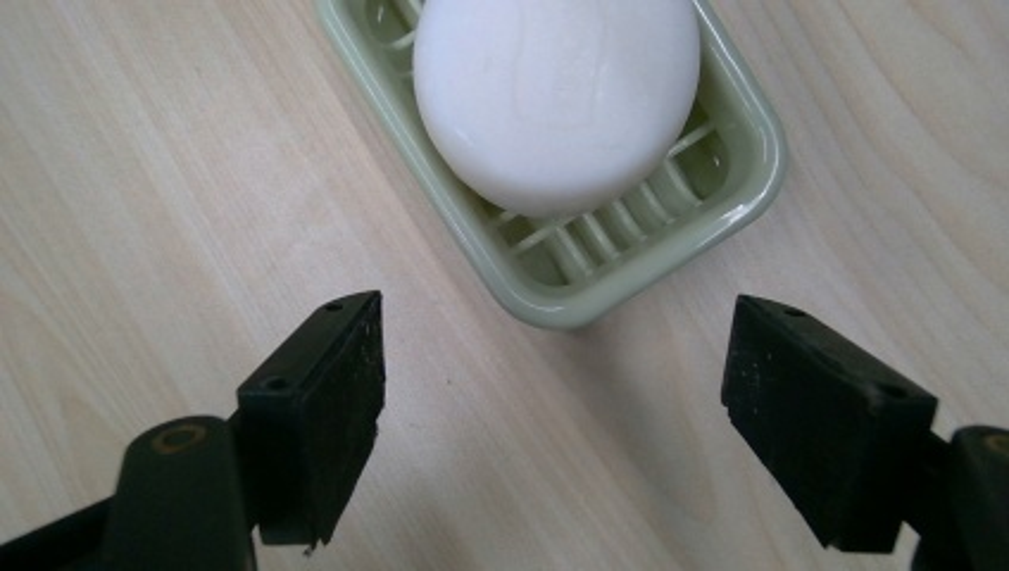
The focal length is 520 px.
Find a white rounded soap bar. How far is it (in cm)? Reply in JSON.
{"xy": [555, 79], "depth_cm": 11.0}
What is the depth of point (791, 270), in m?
0.161
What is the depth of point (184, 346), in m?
0.176
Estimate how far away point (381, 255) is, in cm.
17.0
